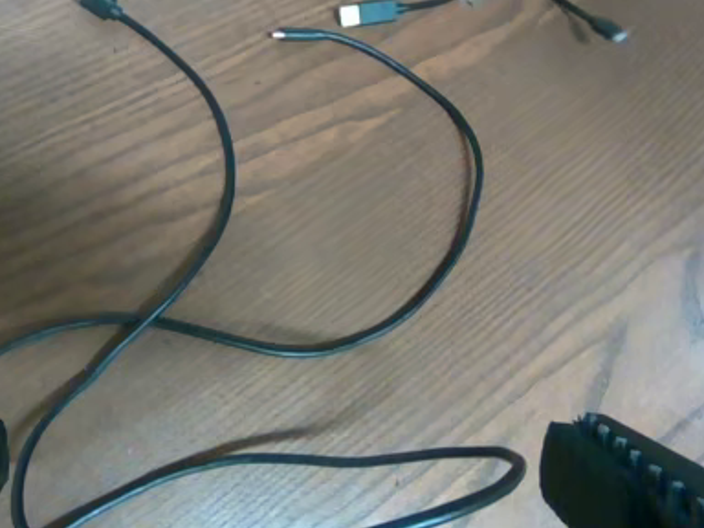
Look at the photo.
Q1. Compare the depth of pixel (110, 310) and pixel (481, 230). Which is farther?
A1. It would be pixel (481, 230).

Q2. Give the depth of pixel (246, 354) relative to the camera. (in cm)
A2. 29.6cm, roughly.

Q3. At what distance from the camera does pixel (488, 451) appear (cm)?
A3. It's roughly 32.1cm from the lens.

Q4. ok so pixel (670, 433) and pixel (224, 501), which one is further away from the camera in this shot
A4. Pixel (670, 433) is farther.

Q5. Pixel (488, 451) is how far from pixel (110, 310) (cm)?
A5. Roughly 20.5cm.

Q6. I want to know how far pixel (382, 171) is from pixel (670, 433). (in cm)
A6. I get 21.9cm.

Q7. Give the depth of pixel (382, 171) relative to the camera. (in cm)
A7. That's 35.4cm.

